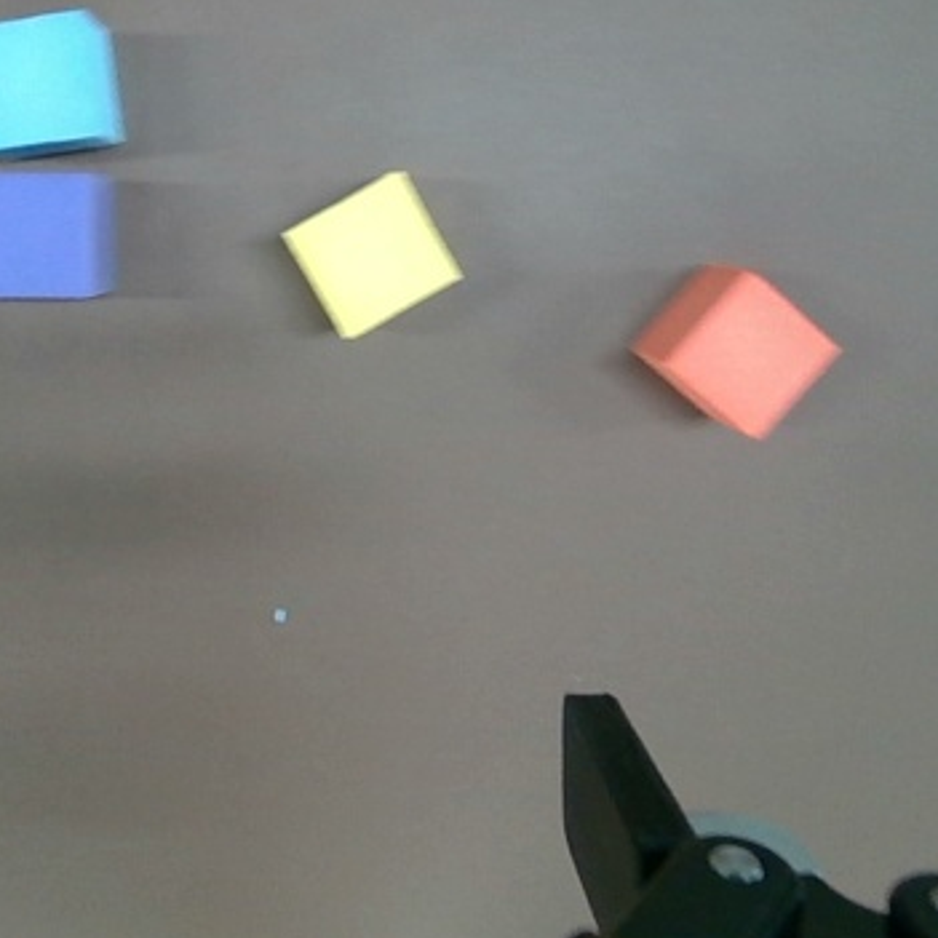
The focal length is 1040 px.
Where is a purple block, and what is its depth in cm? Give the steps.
Position in the image: (38, 228)
Edge pixels: (38, 175), (38, 297)
Span in the image = 297 - 175 = 122 px
Real span ~ 5.9 cm
Depth = focal length * real span / span in the image = 1040 * 5.9 / 122 = 50.3 cm
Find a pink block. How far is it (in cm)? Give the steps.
Position in the image: (733, 346)
Edge pixels: (677, 296), (796, 399)
Span in the image = sqrt((796 - 677)**2 + (399 - 296)**2) = 157 px
Real span ~ 8.0 cm
Depth = focal length * real span / span in the image = 1040 * 8.0 / 157 = 53.0 cm
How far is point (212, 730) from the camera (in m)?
0.589
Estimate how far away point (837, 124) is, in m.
0.551
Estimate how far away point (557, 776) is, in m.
0.592
